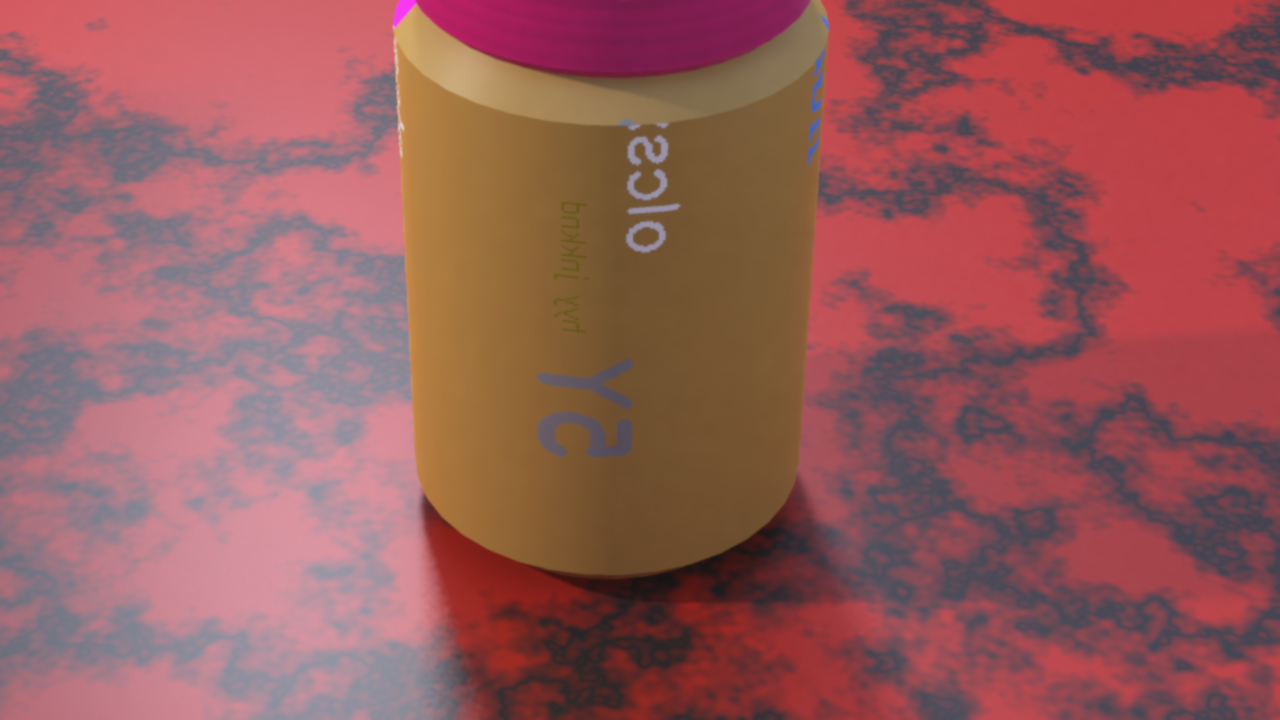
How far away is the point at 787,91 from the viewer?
0.34 m

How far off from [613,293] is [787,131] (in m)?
0.04

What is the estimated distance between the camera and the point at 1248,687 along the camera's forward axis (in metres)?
0.36

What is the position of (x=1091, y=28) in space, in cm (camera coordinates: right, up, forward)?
(10.5, 7.7, 54.4)

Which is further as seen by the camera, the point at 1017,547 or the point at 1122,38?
the point at 1122,38

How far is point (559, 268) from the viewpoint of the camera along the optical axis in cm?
34.1

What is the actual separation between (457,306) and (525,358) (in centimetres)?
1.3

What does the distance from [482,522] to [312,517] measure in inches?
1.36

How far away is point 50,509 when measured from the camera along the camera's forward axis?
395 millimetres

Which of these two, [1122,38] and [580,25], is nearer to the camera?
[580,25]

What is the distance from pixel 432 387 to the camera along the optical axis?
371 mm

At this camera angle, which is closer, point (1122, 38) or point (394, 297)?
point (394, 297)

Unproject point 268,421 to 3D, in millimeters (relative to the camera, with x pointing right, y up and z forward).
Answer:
(-66, -11, 416)

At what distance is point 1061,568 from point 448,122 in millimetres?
129

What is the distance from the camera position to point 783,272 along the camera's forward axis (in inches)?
14.05

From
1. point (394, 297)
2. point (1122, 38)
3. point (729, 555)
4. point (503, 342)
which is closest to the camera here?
point (503, 342)

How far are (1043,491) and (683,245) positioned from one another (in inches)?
3.83

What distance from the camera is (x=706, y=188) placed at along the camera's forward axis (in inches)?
13.22

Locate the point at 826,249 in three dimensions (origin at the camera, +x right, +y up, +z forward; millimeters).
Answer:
(37, 22, 465)

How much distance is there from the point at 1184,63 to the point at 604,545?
8.96 inches

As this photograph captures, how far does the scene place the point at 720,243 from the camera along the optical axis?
34.3 cm

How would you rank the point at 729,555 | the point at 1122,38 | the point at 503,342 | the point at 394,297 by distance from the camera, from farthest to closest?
the point at 1122,38
the point at 394,297
the point at 729,555
the point at 503,342

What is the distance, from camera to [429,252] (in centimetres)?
35.6
